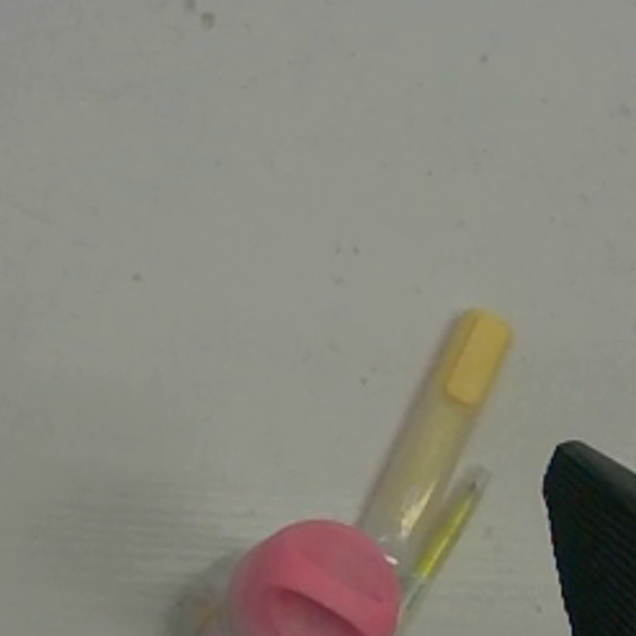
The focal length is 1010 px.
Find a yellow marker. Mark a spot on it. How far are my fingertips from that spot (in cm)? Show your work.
Where the fingertips would meet: at (233, 514), depth ≈ 14.8 cm
Yellow marker: at (441, 418), depth ≈ 40.5 cm
Ahead = object depth - fingertip depth = 40.5 - 14.8 = 25.7 cm
Right of the fingertips ≈ 6.9 cm
Down from the fingertips ≈ 0.4 cm
Total distance = √(ahead² + right² + down²) = √(25.7² + 6.9² + 0.4²) = 26.6 cm
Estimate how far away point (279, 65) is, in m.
0.453
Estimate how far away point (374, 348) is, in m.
0.418
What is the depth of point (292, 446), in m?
0.397
